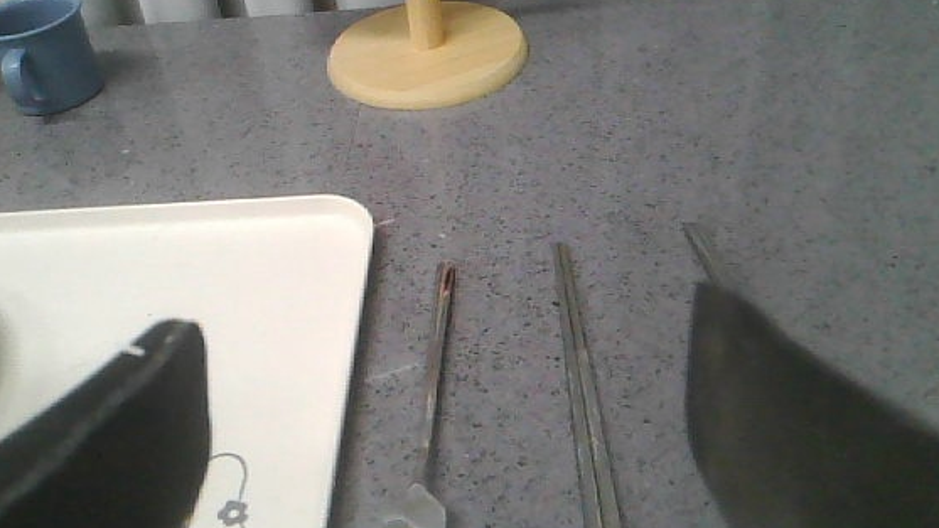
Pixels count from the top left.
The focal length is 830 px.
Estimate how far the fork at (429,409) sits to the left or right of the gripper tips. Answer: 0.8 centimetres to the left
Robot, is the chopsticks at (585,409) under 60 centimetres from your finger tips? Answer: yes
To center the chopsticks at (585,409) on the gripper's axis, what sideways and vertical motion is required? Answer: 5.9 centimetres to the right and 15.8 centimetres down
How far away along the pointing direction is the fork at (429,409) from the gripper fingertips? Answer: 20.0 centimetres
